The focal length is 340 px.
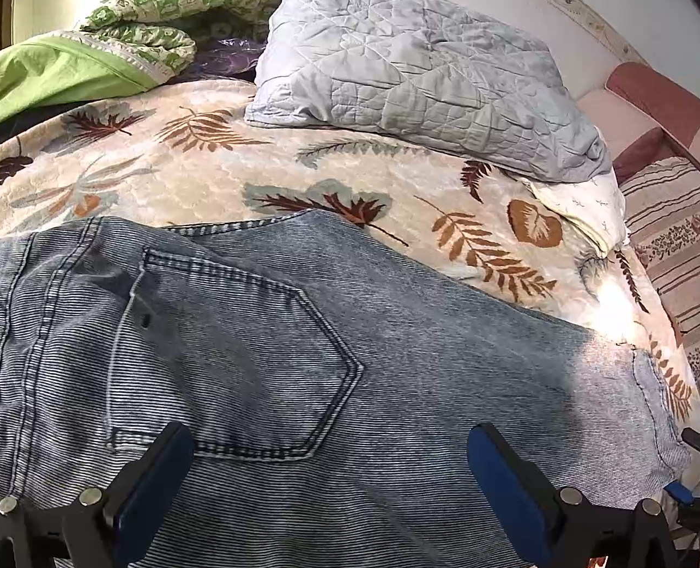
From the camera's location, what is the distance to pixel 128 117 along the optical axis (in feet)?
1.223

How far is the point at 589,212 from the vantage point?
467mm

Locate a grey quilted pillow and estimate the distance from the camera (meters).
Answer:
(417,71), 0.412 meters

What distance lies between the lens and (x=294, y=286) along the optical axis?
19.9 cm

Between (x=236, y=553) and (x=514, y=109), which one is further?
(x=514, y=109)

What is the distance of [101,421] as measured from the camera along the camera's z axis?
99mm

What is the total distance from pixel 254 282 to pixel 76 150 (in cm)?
36.8

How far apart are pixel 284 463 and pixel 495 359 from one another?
15.9 cm

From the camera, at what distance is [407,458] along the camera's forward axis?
149 mm

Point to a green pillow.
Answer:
[46, 77]

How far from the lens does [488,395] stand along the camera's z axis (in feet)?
0.616

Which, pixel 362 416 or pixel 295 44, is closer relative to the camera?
pixel 362 416

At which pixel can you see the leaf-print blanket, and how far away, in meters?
[199,164], 0.313 meters

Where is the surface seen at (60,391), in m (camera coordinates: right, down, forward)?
(-0.123, 0.041, 0.096)

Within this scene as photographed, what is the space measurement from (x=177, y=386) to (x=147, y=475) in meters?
0.058

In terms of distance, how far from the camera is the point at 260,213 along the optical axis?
10.90 inches

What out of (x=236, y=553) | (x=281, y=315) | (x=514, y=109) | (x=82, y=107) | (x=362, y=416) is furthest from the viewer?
(x=514, y=109)

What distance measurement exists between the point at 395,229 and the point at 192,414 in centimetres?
24.7

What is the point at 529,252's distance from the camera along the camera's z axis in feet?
1.208

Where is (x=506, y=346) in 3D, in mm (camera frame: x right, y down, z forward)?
(118, 44, 229)
